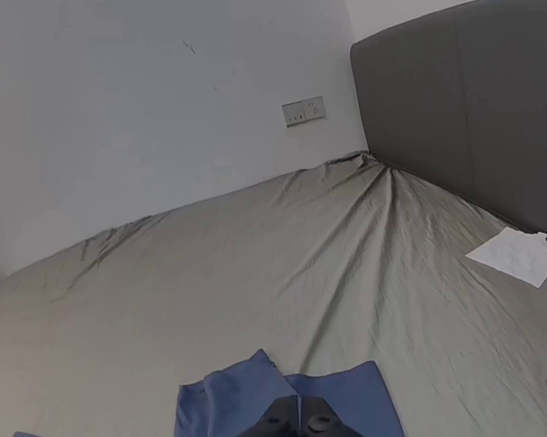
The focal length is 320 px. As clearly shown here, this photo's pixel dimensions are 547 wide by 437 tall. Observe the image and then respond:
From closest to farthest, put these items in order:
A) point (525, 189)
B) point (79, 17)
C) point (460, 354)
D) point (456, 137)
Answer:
point (460, 354) < point (525, 189) < point (456, 137) < point (79, 17)

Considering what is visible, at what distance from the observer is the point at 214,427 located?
1.216ft

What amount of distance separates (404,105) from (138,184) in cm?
111.2

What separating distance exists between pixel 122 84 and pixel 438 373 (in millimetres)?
1439

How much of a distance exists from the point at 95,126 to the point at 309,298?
1.210 m

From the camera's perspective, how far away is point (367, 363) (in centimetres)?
40.5

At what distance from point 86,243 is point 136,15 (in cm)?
101.5

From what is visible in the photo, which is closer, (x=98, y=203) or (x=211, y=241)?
(x=211, y=241)

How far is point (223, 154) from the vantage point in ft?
4.509

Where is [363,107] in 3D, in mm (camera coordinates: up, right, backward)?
(475, 367, -1291)

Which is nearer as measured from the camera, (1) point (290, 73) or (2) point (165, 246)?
(2) point (165, 246)

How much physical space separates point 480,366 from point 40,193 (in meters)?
1.717

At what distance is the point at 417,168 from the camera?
0.982 m

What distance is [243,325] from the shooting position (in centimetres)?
56.1

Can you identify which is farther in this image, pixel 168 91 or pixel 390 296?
pixel 168 91

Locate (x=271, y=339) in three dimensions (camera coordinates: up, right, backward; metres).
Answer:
(-0.200, -0.006, -0.508)

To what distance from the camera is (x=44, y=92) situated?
1.158 meters

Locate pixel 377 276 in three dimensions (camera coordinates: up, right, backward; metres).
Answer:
(-0.108, 0.196, -0.581)

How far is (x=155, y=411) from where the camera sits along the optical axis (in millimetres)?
418

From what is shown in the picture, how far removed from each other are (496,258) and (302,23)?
1.185 m

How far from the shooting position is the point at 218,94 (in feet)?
4.223

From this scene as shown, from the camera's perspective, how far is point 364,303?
0.525 m

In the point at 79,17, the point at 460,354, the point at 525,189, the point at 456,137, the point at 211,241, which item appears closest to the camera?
the point at 460,354
